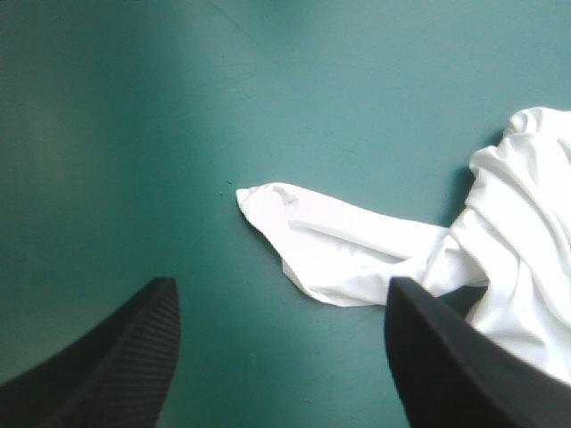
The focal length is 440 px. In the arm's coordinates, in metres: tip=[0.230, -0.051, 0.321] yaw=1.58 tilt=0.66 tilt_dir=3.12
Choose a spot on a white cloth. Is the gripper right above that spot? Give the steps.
White cloth: pixel (342, 250)
Going straight down, the gripper lands at: (278, 321)
Error right in the picture: about 0.054 m
Error up in the picture: about 0.056 m
Picture right, in the arm's axes = (cos(yaw), sin(yaw)) = (cos(1.58), sin(1.58)) = (-0.009, 1.000)
Picture up, in the arm's axes = (-sin(yaw), cos(yaw)) = (-1.000, -0.009)
Move = error right * picture right + error up * picture up = 0.054 * (-0.009, 1.000) + 0.056 * (-1.000, -0.009) = (-0.056, 0.053) m
Target = tip + move = (0.230, -0.051) + (-0.056, 0.053) = (0.174, 0.002) m
Distance to move = sqrt((-0.056)^2 + 0.053^2) = 0.077 m
Lined up (within 0.02 m)? 0.077 >= 0.02, so no
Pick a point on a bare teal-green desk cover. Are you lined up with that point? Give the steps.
Bare teal-green desk cover: pixel (144, 109)
Going straight down, the gripper lands at: (278, 321)
Error right in the picture: about -0.119 m
Error up in the picture: about 0.191 m
Picture right, in the arm's axes = (cos(yaw), sin(yaw)) = (cos(1.58), sin(1.58)) = (-0.009, 1.000)
Picture up, in the arm's axes = (-sin(yaw), cos(yaw)) = (-1.000, -0.009)
Move = error right * picture right + error up * picture up = -0.119 * (-0.009, 1.000) + 0.191 * (-1.000, -0.009) = (-0.190, -0.121) m
Target = tip + move = (0.230, -0.051) + (-0.190, -0.121) = (0.040, -0.172) m
Distance to move = sqrt((-0.190)^2 + (-0.121)^2) = 0.225 m
Lined up (within 0.02 m)? 0.225 >= 0.02, so no
